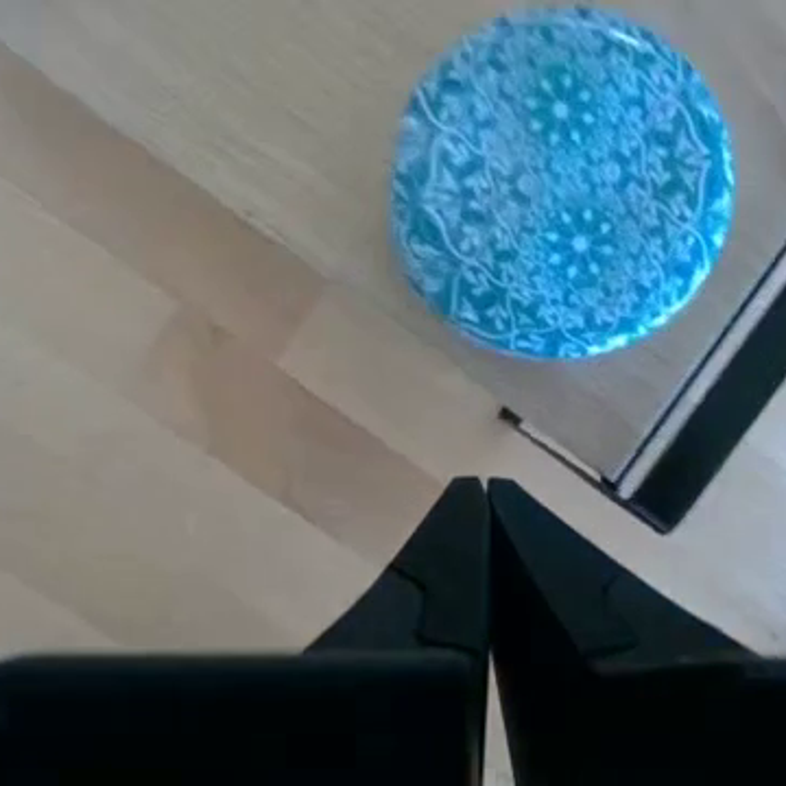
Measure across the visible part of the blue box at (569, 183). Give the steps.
Real size ≈ 6.1 cm
Edge pixels: (394, 183), (732, 183)
Size in pixels = 732 − 394 = 338 px
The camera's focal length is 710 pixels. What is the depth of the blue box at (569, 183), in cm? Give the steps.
Depth = focal length × real size ÷ size in pixels = 710 × 6.1 ÷ 338 = 12.8 cm
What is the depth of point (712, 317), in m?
0.167
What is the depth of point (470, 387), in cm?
31.2
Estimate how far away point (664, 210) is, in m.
0.126
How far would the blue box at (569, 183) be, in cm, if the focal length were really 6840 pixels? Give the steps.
Depth = focal length × real size ÷ size in pixels = 6840 × 6.1 ÷ 338 = 123.4 cm
